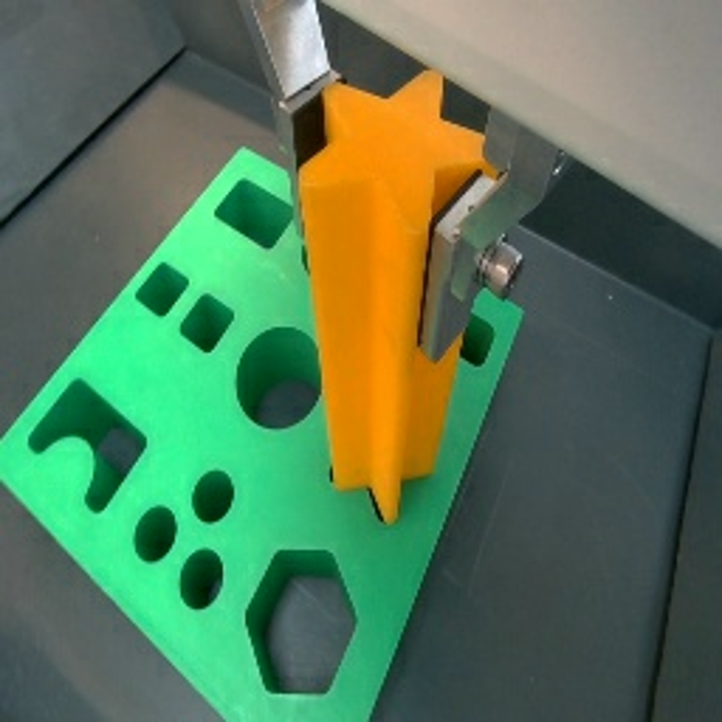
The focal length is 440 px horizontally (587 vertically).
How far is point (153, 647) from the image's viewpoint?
24.8 centimetres

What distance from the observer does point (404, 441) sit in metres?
0.176

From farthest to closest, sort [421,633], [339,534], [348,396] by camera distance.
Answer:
1. [421,633]
2. [339,534]
3. [348,396]

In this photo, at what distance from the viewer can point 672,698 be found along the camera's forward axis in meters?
0.225

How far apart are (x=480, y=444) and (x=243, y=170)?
0.226m

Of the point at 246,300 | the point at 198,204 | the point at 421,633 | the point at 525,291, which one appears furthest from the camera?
the point at 525,291

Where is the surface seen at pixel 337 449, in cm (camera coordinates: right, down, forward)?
(-0.7, 2.9, 19.4)

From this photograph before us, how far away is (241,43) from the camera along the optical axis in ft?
1.392

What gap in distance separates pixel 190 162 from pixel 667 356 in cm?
41.4

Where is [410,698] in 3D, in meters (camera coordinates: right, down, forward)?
(0.031, 0.138, 0.238)

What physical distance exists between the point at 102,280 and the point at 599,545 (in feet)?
1.266

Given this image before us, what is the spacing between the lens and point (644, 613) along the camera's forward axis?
0.254 m

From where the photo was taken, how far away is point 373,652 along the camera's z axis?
0.661 feet

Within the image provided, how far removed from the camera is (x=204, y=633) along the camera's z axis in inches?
8.09

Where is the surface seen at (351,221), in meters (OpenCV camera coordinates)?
(-0.001, -0.030, 0.126)

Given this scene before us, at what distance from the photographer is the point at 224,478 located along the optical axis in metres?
0.243

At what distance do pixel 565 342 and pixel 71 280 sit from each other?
387mm

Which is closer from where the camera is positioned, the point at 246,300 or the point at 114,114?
the point at 246,300

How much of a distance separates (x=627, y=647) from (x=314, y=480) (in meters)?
0.191

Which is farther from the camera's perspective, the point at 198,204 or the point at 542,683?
the point at 198,204

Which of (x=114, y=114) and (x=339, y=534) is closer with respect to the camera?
(x=339, y=534)

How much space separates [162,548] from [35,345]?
175 mm

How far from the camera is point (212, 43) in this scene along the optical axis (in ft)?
1.462
